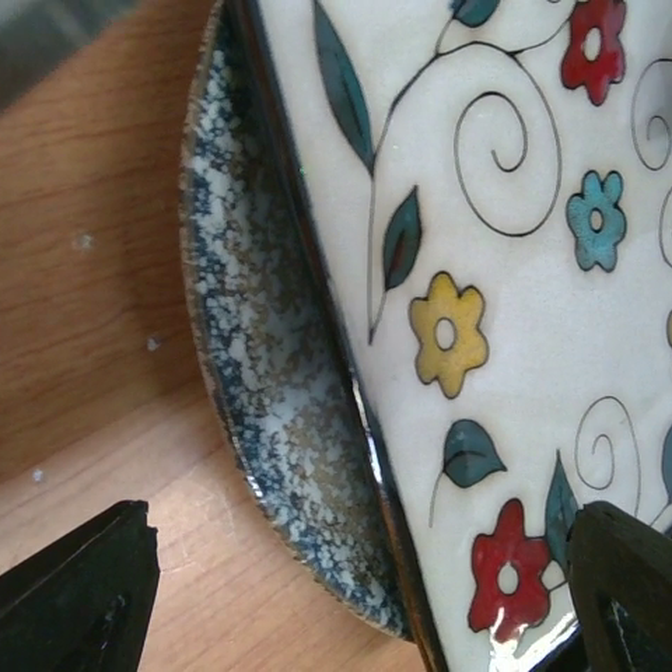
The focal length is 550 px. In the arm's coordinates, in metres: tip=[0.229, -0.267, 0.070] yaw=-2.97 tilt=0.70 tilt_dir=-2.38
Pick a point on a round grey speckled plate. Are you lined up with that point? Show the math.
Round grey speckled plate: pixel (268, 356)
Spot straight below the gripper: (272, 483)
Error right in the image: about 0.004 m
Error up in the image: about 0.028 m
Image right, in the arm's axes = (cos(yaw), sin(yaw)) = (cos(-2.97), sin(-2.97)) = (-0.985, -0.171)
Image up, in the arm's axes = (-sin(yaw), cos(yaw)) = (0.171, -0.985)
Move = error right * image right + error up * image up = 0.004 * (-0.985, -0.171) + 0.028 * (0.171, -0.985) = (0.001, -0.028) m
Target = tip + move = (0.229, -0.267) + (0.001, -0.028) = (0.230, -0.295) m
Length of the move = sqrt(0.001^2 + (-0.028)^2) = 0.028 m
Lined up (within 0.02 m)? 0.028 >= 0.02, so no
